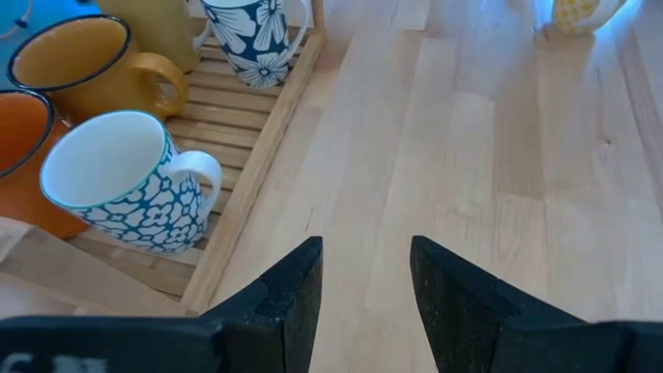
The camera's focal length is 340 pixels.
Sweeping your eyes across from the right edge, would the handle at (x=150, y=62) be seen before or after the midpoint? after
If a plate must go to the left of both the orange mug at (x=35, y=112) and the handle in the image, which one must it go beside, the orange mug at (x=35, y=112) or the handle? the orange mug
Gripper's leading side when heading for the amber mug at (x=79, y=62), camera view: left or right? left
